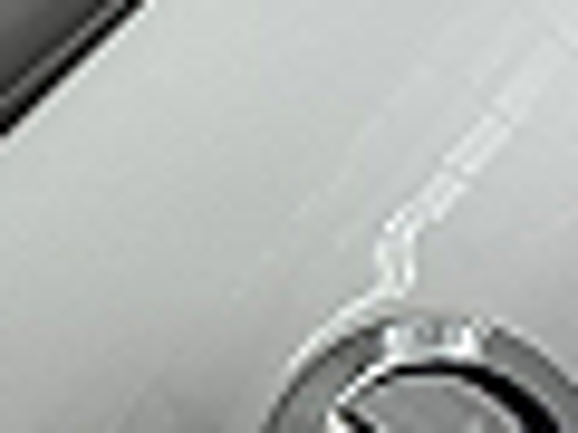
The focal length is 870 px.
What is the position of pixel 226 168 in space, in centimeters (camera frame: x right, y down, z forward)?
(-1.0, -0.8, 13.6)

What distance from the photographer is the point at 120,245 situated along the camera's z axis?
12.8 centimetres

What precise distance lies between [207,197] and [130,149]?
1.4cm

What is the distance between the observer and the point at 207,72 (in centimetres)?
14.2

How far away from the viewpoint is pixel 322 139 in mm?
146

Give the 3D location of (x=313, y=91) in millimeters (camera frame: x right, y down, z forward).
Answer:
(4, -21, 147)

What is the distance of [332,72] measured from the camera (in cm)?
15.0

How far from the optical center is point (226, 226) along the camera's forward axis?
0.133m

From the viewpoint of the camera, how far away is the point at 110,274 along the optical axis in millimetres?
126

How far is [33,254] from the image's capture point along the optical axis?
0.125m

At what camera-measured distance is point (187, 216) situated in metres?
0.132

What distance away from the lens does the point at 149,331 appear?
4.89 inches

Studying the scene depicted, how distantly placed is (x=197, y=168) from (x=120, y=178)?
1.2 cm

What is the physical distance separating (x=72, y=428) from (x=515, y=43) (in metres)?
0.106

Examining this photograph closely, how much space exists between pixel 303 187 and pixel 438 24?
0.147 ft

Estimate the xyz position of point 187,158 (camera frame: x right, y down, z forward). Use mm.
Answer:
(-16, -9, 135)
